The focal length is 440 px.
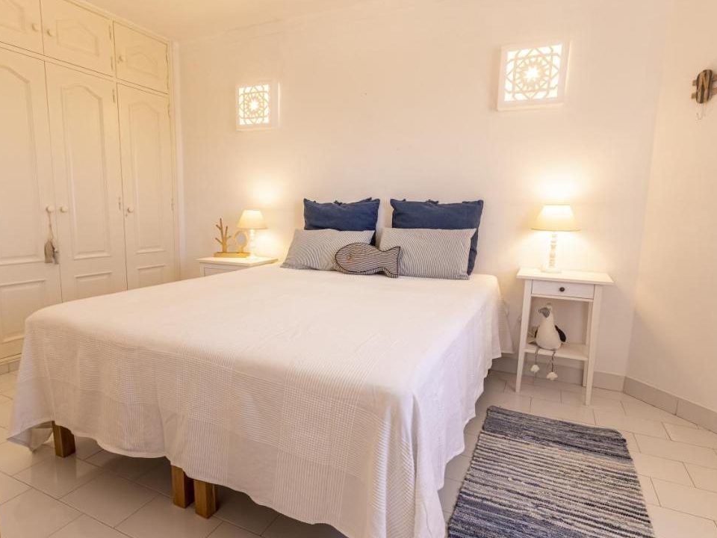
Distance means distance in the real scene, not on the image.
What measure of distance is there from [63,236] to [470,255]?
2.93 meters

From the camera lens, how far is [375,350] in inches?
53.3

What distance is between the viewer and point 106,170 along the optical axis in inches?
133

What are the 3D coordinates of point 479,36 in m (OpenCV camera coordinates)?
(0.80, -1.54, 2.96)

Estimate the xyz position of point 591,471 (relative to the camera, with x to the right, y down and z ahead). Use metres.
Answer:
(0.99, 0.87, 1.94)

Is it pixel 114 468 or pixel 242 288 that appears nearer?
pixel 114 468

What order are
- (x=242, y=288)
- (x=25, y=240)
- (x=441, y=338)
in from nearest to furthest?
(x=441, y=338) < (x=242, y=288) < (x=25, y=240)

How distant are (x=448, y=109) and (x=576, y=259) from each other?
1315 mm

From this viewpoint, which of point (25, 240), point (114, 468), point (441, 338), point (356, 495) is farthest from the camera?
point (25, 240)

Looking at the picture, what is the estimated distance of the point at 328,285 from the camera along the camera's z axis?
242cm

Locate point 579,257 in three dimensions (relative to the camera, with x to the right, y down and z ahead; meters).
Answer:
(1.41, -0.07, 2.90)

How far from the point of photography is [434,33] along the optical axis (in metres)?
3.06

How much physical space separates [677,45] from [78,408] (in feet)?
11.5

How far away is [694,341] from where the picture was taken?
8.16 ft

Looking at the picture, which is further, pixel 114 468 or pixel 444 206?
pixel 444 206

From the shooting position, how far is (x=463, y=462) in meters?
1.98

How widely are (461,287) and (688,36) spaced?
1846mm

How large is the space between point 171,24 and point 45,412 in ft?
10.5

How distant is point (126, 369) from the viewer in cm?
149

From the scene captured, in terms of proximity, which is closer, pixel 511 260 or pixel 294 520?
pixel 294 520

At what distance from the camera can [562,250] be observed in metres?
2.93

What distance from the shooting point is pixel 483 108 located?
119 inches

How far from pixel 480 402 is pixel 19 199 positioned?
3.26 m
